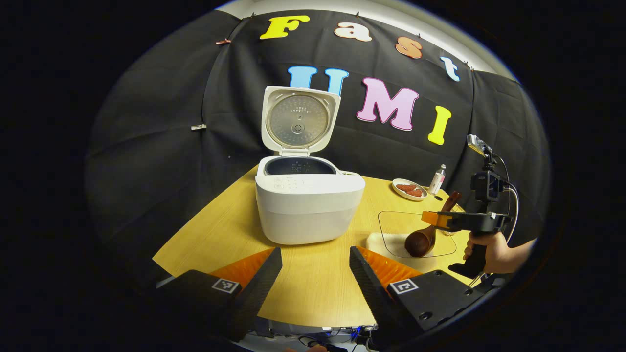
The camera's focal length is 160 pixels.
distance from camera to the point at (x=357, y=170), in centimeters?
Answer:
Looks like 91cm.
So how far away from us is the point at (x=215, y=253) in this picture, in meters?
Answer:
Estimated at 0.28m.
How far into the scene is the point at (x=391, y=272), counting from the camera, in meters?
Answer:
I'd say 0.09m.
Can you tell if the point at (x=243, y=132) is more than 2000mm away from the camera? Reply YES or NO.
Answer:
NO
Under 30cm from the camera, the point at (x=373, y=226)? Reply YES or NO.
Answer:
NO
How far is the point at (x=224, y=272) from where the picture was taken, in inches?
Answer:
Approximately 3in.
